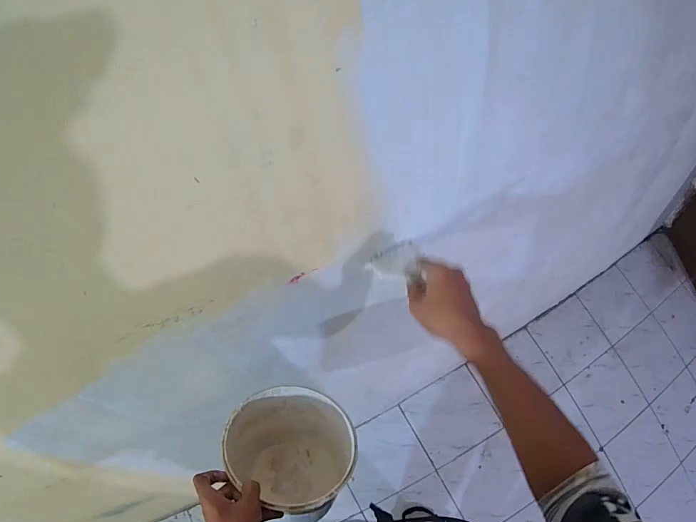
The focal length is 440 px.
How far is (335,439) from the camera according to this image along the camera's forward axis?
0.727 metres

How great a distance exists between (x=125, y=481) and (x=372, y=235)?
89.6 centimetres

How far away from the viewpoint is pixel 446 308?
49.3 centimetres

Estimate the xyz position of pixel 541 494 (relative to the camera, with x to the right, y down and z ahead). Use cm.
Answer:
(21.7, 24.3, 39.3)

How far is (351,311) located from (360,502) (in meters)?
0.949

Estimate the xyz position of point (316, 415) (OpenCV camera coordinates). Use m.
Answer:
(-0.053, 0.270, 0.733)

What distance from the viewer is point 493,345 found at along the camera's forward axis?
472mm

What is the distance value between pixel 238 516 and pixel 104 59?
1.552 feet

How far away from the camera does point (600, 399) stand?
1.458 meters

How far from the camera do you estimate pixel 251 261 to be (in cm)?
52.5

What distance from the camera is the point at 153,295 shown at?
0.467 metres

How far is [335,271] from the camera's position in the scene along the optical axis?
0.636 meters

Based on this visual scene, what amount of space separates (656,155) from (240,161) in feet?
3.778

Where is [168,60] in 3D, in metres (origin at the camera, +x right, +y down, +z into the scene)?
(-0.127, -0.154, 0.283)

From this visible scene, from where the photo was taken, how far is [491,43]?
0.429 metres

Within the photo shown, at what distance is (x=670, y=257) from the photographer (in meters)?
1.775
